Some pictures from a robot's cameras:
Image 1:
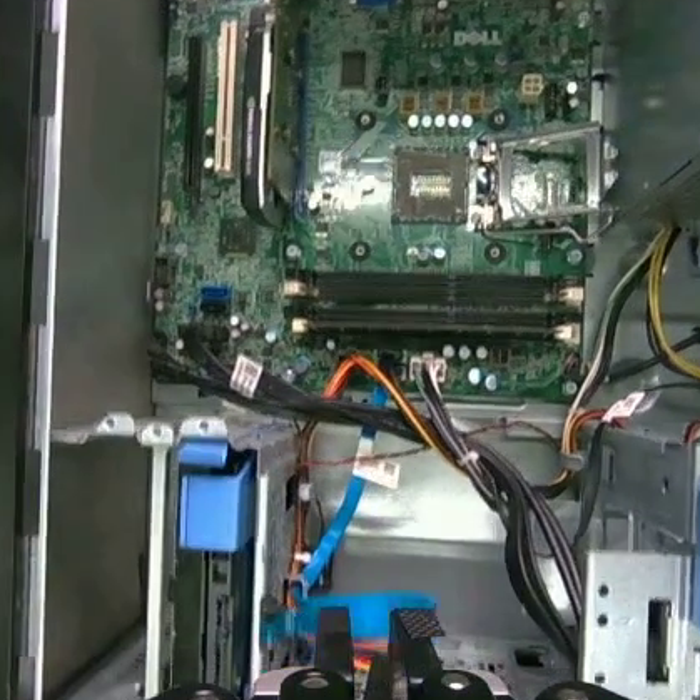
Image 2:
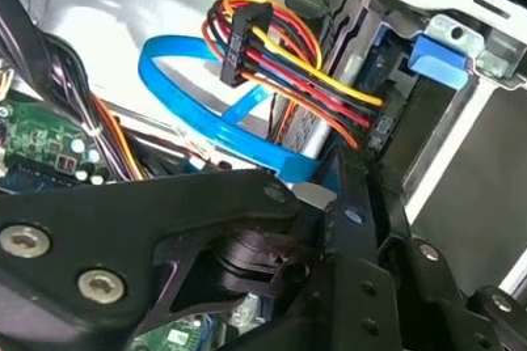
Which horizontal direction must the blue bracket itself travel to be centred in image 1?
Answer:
right
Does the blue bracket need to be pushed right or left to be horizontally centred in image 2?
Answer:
left
